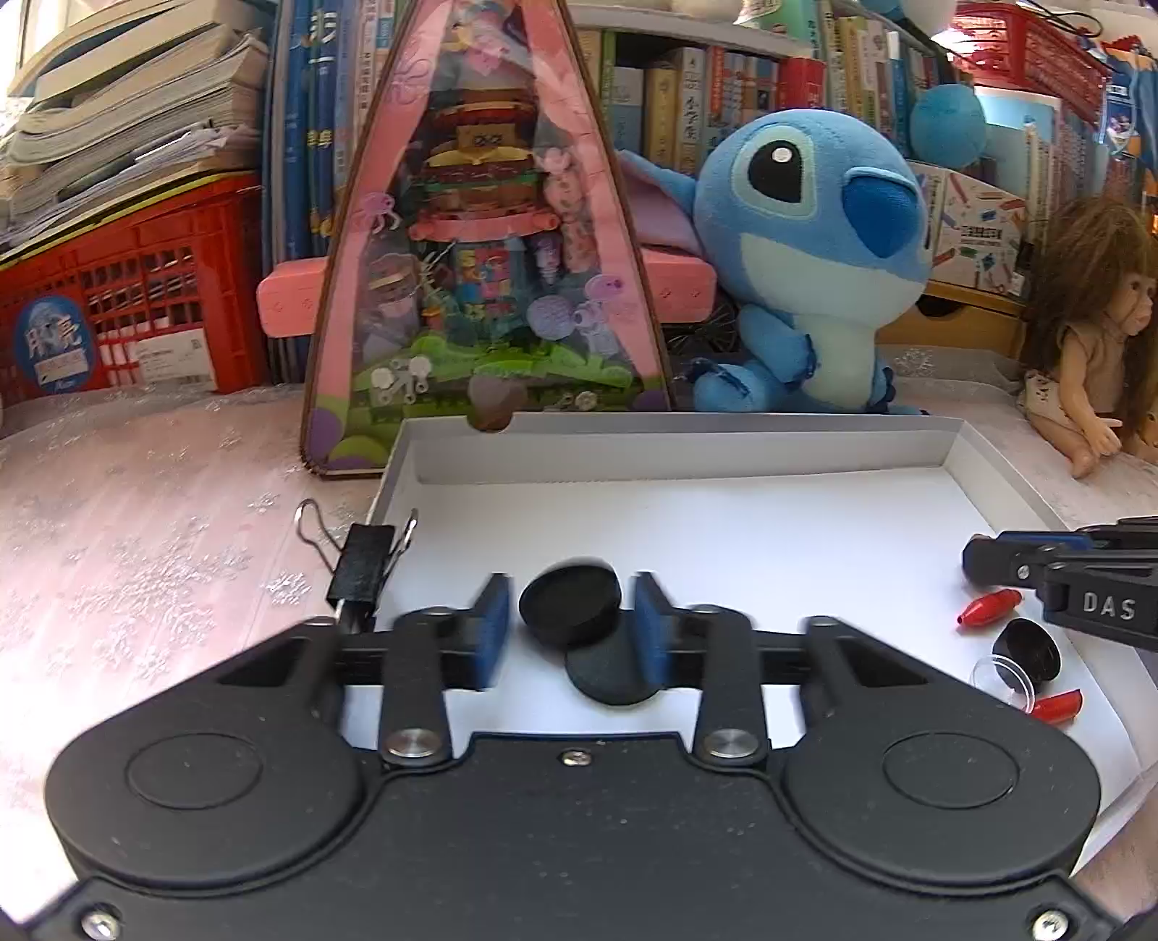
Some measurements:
What are the coordinates, in centimetres, of the shallow white box lid in a camera-centered frame with axes x right, y down, z forward? 6.8, -0.3, 24.3
Using the camera axes x right, y down, z forward, what are the x, y, z coordinates of the black disc in centimetres? -0.2, 4.8, 16.9
